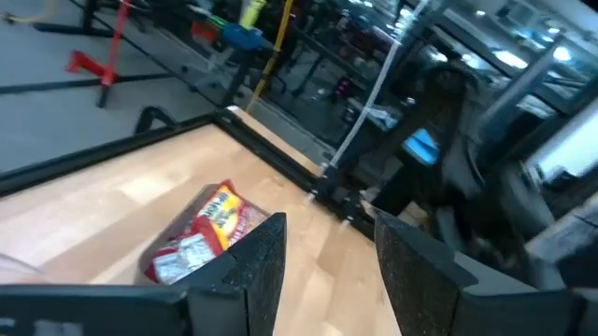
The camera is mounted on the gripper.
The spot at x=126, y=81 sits two thousand three hundred fifty-four millimetres from the camera.
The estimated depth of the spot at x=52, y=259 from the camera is three hundred thirty-one millimetres.
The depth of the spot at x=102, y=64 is two thousand three hundred thirty-four millimetres.
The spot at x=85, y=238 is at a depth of three hundred sixty-nine millimetres.
